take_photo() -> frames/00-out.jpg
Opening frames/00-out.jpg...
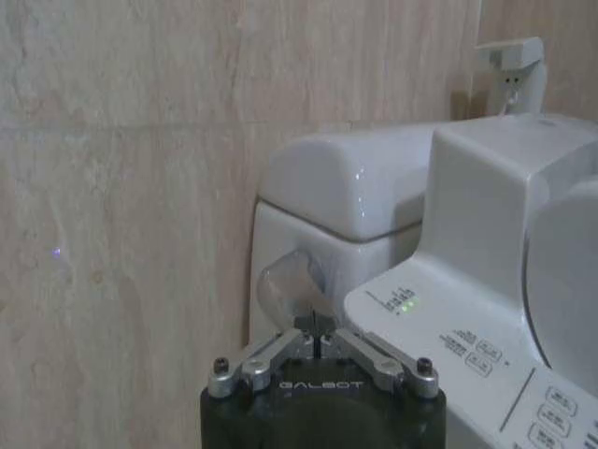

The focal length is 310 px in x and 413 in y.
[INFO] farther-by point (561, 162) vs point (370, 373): 6.5 centimeters
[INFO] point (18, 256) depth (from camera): 23.3 centimeters
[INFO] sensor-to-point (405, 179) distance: 29.6 centimeters
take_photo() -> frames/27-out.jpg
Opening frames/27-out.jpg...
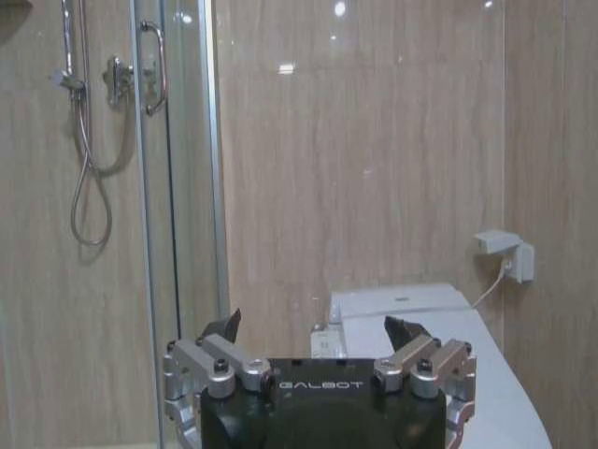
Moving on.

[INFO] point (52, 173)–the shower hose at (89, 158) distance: 16.2 centimeters
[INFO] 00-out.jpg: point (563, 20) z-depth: 62.9 centimeters
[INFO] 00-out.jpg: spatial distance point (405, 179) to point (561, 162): 11.7 centimeters
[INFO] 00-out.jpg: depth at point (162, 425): 32.6 centimeters
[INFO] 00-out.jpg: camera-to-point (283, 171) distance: 33.3 centimeters
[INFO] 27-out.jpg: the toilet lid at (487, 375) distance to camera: 67.1 centimeters
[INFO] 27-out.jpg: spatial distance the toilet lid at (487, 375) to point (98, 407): 132.8 centimeters
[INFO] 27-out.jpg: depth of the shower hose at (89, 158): 113.6 centimeters
